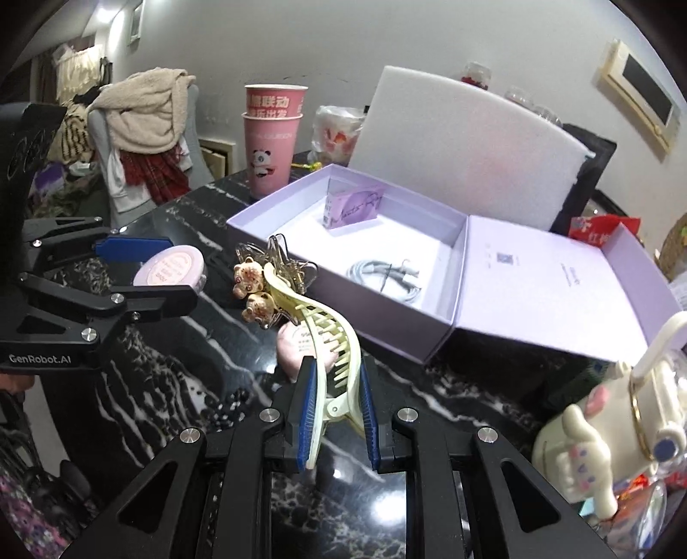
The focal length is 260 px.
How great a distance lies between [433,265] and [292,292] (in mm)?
235

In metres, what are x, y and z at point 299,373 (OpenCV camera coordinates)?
(-0.015, 0.030, 0.098)

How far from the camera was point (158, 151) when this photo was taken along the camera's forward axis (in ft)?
2.070

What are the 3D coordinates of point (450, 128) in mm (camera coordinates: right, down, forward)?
(160, -236, 301)

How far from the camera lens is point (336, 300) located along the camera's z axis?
22.2 centimetres

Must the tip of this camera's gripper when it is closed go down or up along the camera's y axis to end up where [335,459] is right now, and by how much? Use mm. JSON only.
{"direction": "down", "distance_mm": 78}

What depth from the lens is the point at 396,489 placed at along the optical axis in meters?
0.145

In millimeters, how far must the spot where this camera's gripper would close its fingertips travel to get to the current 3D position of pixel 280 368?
88

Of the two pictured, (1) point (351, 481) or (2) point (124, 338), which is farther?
(2) point (124, 338)

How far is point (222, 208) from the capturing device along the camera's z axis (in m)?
0.347

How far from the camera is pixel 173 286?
120mm

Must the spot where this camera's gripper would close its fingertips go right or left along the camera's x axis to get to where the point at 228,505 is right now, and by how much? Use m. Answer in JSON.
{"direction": "left", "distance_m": 0.025}

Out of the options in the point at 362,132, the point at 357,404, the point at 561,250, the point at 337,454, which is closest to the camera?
the point at 357,404

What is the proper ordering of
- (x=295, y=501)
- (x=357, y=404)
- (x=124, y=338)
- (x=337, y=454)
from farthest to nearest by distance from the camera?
(x=124, y=338) > (x=337, y=454) > (x=295, y=501) > (x=357, y=404)

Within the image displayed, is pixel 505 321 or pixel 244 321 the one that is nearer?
pixel 505 321

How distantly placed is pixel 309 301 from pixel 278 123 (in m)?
0.274

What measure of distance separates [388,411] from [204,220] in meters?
0.344

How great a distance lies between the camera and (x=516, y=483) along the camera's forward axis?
44 millimetres

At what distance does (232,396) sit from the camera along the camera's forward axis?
17.6 cm

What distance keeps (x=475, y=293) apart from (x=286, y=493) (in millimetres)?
208

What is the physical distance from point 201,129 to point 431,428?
1292 mm

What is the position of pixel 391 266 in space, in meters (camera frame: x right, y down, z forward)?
(0.057, -0.029, 0.282)

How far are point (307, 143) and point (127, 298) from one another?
734 mm

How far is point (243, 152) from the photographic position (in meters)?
0.843

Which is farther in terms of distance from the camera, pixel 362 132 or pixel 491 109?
pixel 362 132

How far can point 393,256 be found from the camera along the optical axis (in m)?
0.320

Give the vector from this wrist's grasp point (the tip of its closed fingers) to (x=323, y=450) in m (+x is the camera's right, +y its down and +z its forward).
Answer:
(-0.011, 0.072, 0.031)
